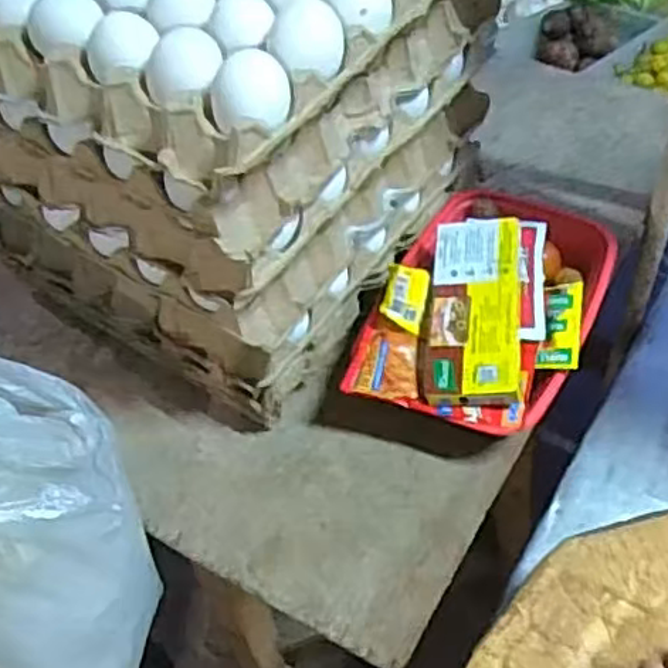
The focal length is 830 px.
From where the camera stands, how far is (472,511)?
54.9cm

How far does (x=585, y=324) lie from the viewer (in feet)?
1.959

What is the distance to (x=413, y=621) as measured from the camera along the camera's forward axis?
0.508 m

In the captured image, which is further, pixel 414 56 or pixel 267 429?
pixel 267 429

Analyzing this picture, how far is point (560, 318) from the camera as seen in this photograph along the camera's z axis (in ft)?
1.923

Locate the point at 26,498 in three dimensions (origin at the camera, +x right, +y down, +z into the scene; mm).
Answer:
(-161, 86, 446)

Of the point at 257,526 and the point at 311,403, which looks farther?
the point at 311,403

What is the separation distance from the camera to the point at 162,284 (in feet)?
1.825

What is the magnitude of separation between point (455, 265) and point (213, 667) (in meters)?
0.984

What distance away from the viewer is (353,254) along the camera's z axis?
59.9cm

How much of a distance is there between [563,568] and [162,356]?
32.7 centimetres

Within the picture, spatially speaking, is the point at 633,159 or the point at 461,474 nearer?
the point at 461,474

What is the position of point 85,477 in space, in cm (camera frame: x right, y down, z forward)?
(-13.4, 7.8, 45.9)

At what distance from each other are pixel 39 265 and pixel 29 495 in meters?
0.278

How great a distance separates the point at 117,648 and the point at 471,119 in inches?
17.99

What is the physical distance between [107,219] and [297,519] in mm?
238

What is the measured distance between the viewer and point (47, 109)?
19.64 inches

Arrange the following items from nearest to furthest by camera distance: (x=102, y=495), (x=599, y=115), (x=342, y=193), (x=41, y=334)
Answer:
(x=102, y=495) → (x=342, y=193) → (x=41, y=334) → (x=599, y=115)

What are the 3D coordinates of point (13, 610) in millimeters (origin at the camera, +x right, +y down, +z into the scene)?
(-177, 153, 472)

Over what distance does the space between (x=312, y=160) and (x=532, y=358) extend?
20.0 centimetres

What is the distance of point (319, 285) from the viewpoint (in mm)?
575

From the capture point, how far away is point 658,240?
709mm

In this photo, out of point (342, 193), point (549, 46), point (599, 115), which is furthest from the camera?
point (549, 46)
